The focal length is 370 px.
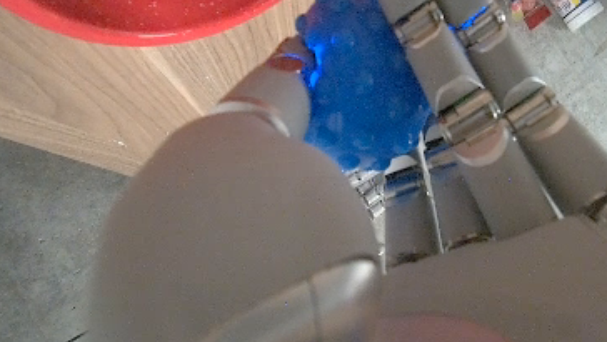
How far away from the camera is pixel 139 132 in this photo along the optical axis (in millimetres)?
405

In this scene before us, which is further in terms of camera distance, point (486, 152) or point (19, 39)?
point (19, 39)

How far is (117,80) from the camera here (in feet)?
1.014

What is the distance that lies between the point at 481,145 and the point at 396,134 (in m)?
0.035

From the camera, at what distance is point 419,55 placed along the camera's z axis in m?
0.098

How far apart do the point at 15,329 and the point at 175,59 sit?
0.939 m

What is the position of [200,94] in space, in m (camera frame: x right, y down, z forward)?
(-0.101, -0.074, 0.402)

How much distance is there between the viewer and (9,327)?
0.986 meters

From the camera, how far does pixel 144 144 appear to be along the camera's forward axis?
0.436 meters

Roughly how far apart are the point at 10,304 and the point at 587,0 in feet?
5.603

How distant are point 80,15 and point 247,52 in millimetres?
215

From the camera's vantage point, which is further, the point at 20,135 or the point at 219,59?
the point at 219,59

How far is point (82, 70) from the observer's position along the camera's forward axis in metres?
0.278

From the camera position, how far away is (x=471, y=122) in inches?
3.44

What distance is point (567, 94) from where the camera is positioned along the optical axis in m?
1.038

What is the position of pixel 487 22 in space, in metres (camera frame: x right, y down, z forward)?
(0.052, -0.039, 0.096)

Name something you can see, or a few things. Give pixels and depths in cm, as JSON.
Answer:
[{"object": "ball", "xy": [361, 80], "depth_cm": 11.5}]

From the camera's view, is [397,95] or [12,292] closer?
[397,95]
